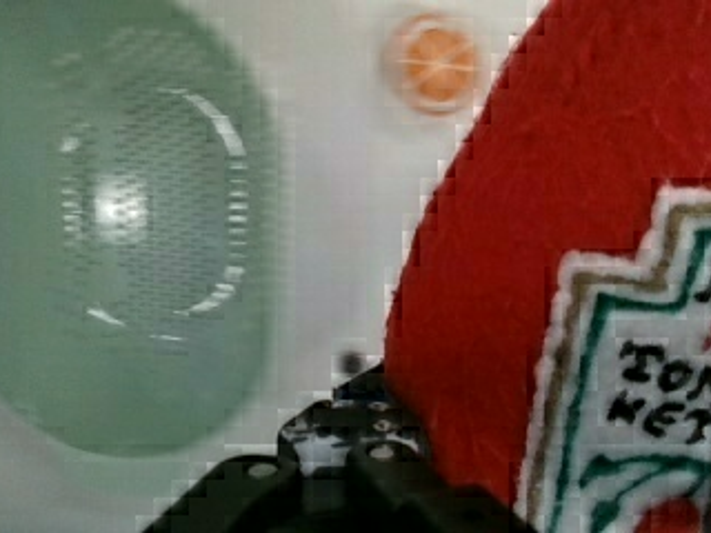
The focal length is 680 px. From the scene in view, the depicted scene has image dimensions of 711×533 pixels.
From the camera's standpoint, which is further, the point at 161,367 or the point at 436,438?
the point at 161,367

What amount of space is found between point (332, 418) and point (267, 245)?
1.014 ft

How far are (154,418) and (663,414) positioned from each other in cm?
36.7

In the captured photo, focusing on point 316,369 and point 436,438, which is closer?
point 436,438

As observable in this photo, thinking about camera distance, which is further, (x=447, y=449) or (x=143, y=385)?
(x=143, y=385)

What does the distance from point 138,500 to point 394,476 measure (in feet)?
1.17

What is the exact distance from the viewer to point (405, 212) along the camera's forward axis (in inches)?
16.88

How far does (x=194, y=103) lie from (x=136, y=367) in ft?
0.54

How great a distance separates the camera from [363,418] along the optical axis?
124 mm

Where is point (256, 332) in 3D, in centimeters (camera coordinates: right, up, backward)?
(-6.1, -4.0, -42.6)

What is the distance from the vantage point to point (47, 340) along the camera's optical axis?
0.43m

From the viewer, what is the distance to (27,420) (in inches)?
16.78

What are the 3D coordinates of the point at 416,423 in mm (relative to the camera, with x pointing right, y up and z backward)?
(11, -28, -123)

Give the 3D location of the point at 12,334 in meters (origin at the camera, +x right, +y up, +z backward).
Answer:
(-0.207, -0.041, -0.427)

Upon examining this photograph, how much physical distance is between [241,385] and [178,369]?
0.128 ft

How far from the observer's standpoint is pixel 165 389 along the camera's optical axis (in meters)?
0.43

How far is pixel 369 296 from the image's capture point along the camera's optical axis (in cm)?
42.7

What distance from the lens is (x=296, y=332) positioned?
0.43m

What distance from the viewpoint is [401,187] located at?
1.409 feet

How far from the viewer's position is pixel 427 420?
12.2cm

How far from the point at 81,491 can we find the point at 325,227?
0.701ft
